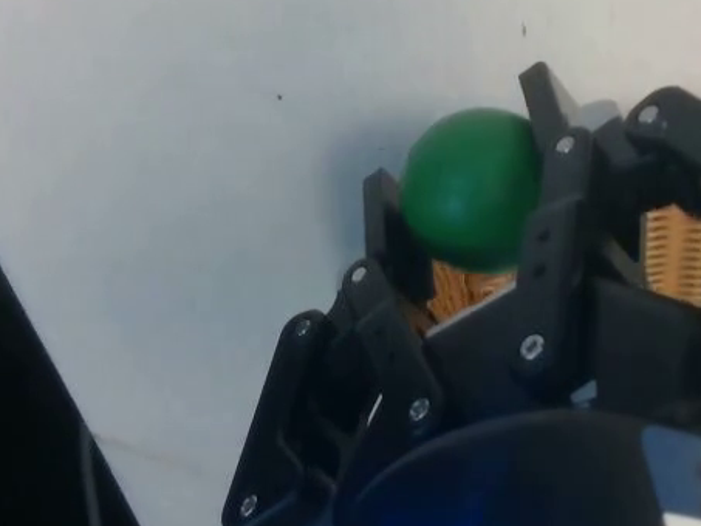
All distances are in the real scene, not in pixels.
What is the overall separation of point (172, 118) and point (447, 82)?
0.434 ft

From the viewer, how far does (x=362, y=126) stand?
0.439 m

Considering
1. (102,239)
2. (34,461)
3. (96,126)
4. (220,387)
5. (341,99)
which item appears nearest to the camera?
(341,99)

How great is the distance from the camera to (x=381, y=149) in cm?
44.6

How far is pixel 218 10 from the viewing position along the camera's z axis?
0.413m

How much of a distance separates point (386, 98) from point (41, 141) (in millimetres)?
175

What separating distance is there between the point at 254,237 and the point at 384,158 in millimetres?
87

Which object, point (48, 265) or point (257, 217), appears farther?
point (48, 265)

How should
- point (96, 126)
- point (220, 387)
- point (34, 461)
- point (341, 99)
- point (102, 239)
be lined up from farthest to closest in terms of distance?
point (34, 461) → point (220, 387) → point (102, 239) → point (96, 126) → point (341, 99)

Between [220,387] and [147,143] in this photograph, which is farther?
[220,387]

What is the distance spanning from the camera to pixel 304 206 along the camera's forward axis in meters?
0.474

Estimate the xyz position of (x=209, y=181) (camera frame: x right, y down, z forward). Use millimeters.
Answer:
(-70, -41, 473)

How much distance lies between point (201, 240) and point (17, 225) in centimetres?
10.1

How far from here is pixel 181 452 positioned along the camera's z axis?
61.8 centimetres

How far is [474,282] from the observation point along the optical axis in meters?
0.465

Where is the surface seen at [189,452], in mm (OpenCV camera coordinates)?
(-106, 125, 617)

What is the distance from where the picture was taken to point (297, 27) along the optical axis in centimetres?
41.2

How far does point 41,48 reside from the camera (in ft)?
1.438

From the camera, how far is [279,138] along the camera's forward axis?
450 millimetres

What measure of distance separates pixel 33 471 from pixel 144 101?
1.224 metres

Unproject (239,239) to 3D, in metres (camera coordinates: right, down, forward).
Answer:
(-0.058, -0.013, 0.494)

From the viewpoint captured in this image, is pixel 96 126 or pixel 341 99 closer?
pixel 341 99

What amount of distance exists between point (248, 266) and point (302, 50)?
0.133 m
